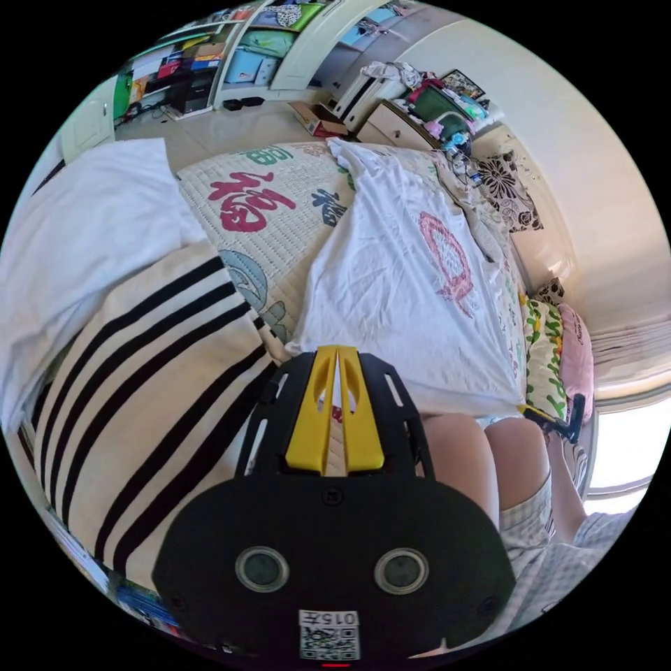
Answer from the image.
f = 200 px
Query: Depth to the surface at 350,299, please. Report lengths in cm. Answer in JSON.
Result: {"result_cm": 23.9}
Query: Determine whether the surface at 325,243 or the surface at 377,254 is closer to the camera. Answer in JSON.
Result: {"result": "surface at 325,243"}
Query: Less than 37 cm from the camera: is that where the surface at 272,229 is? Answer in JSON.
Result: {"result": true}
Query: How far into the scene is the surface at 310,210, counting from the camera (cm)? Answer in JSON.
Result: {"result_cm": 24.0}
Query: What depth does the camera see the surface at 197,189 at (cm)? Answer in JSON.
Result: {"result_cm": 16.4}
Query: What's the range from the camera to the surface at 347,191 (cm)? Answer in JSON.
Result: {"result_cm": 28.8}
